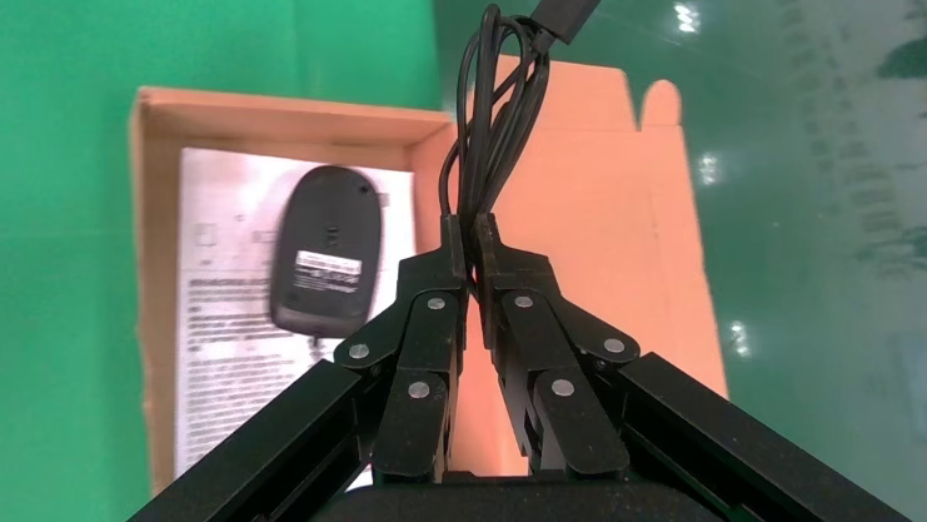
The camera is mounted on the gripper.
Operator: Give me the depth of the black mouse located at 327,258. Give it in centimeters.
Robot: About 31.1 centimeters.
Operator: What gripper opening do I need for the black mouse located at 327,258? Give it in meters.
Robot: About 0.059 meters.
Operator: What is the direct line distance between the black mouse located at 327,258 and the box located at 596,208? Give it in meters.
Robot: About 0.187 meters.
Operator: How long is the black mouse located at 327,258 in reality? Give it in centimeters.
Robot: About 9.9 centimeters.
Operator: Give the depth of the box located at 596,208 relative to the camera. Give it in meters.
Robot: About 0.377 meters.
